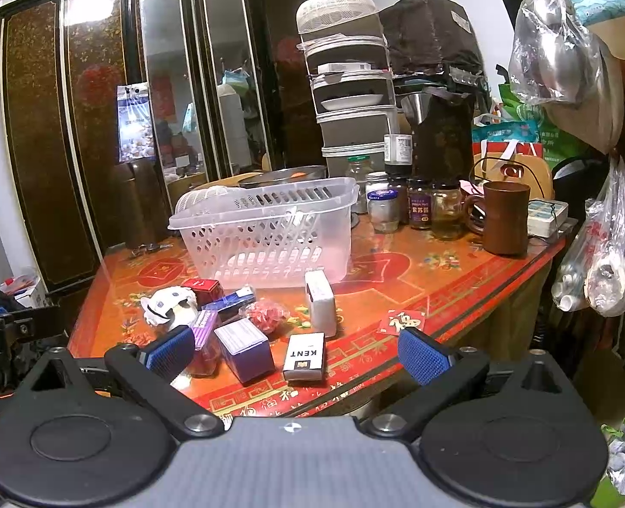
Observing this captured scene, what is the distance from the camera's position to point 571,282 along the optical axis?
0.527 metres

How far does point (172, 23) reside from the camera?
1.097 m

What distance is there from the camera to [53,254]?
3.535ft

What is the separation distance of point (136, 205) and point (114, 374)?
88.6 cm

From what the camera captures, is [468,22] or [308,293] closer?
[308,293]

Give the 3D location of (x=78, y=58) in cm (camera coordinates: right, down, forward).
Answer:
(-100.3, -85.5, 91.1)

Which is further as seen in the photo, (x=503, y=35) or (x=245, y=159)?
(x=245, y=159)

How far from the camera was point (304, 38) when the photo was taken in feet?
2.492

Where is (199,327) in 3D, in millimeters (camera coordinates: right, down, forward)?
(-120, 79, 321)

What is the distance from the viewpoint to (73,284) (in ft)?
3.773

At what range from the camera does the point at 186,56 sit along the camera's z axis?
46.72 inches

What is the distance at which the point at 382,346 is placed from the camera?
12.90 inches

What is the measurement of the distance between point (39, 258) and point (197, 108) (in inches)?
39.82

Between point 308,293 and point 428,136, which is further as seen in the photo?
point 428,136

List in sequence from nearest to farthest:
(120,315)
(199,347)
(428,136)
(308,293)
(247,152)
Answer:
(199,347) < (308,293) < (120,315) < (428,136) < (247,152)

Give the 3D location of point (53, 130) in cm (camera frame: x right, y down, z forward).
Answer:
(-109.1, -52.9, 94.9)

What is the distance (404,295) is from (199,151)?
1267 millimetres

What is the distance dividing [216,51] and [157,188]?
852 millimetres

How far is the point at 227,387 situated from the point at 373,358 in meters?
0.152

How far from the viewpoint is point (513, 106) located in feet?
3.081

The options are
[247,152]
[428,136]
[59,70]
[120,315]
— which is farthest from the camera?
[247,152]

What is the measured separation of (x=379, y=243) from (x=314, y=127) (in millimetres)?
1211

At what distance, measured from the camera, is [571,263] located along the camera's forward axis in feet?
1.766
